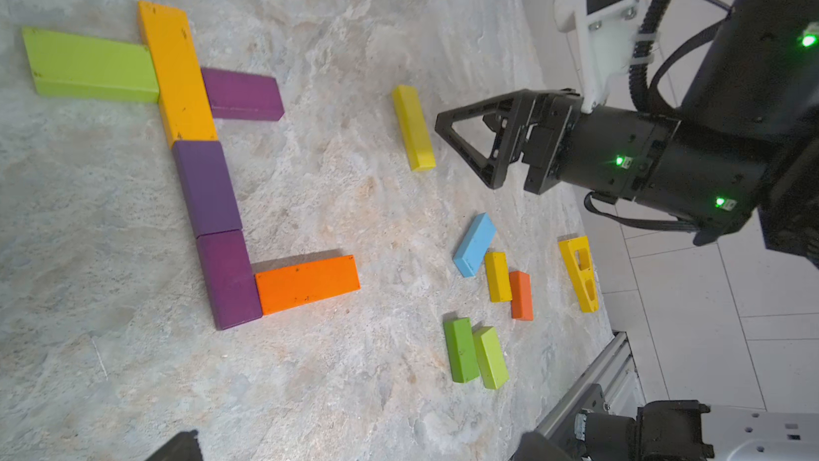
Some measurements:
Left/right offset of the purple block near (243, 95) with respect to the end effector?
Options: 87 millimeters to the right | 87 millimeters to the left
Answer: 87 millimeters to the left
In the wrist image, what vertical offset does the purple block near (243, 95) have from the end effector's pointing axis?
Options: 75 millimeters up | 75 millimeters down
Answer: 75 millimeters up
